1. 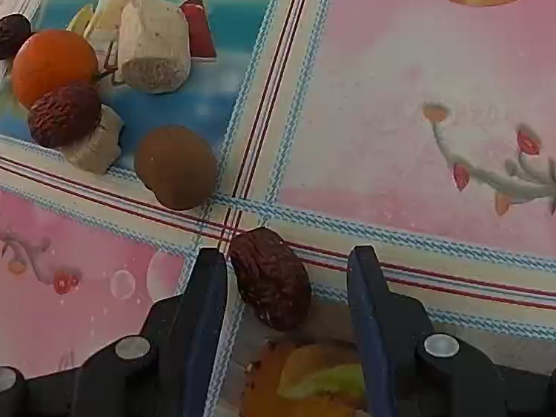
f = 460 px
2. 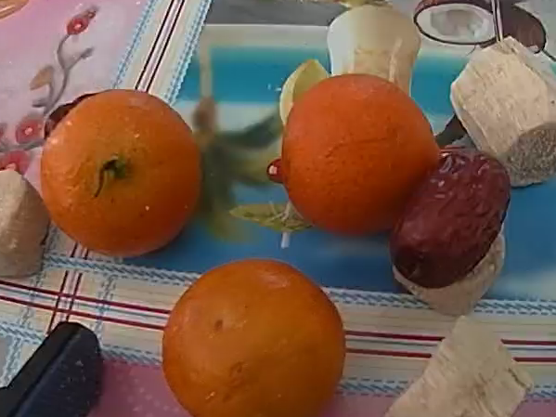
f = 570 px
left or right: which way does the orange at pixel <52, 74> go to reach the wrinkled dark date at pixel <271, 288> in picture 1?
right
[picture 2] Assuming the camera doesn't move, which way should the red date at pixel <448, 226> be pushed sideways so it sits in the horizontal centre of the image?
left
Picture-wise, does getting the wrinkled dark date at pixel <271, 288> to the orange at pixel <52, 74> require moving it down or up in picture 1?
up
